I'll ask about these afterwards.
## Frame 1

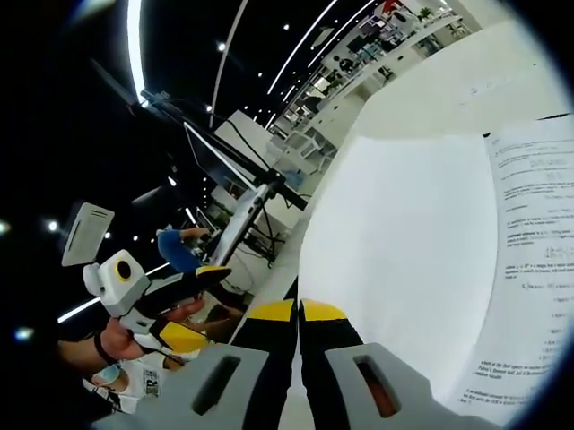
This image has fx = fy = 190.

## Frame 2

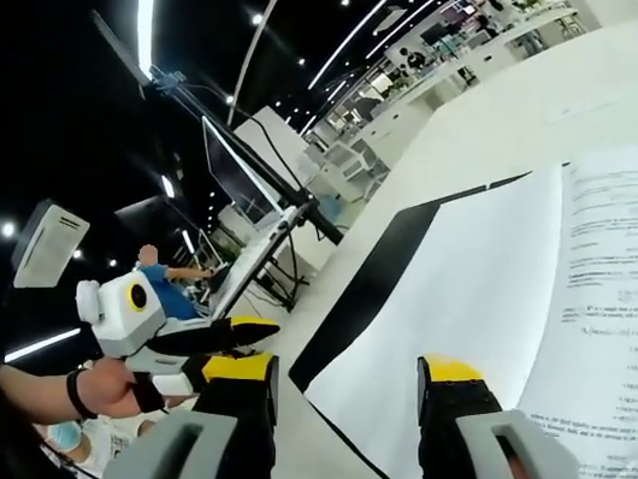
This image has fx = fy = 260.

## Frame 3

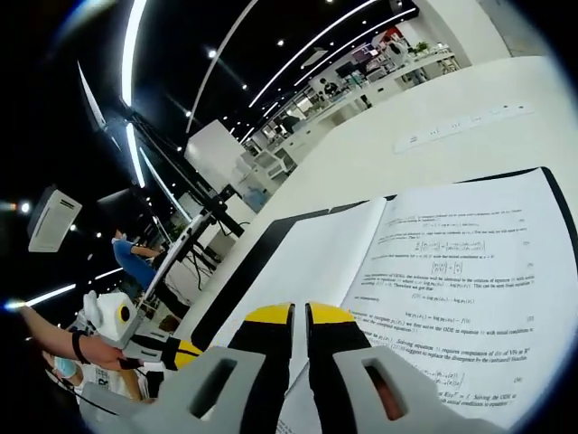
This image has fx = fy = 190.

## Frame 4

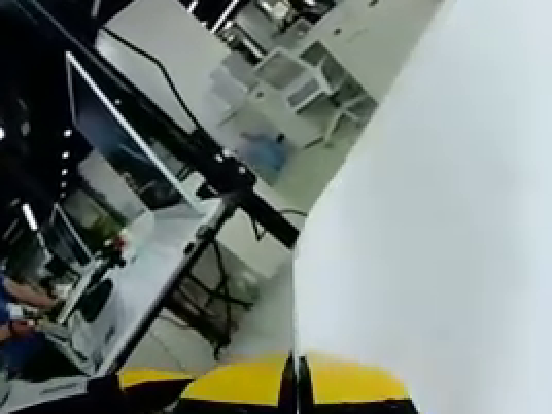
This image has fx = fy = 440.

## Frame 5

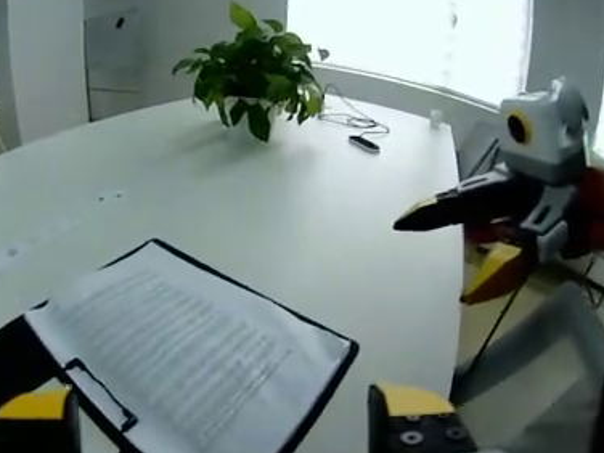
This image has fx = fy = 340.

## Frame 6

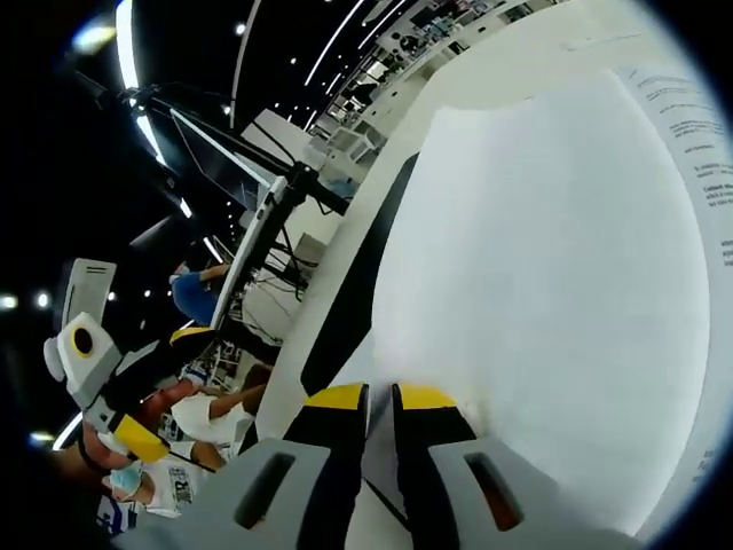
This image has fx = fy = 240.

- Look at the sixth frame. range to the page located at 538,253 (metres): 0.090
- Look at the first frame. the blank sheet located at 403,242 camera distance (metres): 0.178
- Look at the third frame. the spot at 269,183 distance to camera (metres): 3.496
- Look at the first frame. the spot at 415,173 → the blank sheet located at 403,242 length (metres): 0.110
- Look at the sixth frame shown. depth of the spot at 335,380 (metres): 0.182
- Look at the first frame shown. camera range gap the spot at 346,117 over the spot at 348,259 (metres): 1.929
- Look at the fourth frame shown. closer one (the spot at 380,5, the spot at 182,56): spot at 380,5
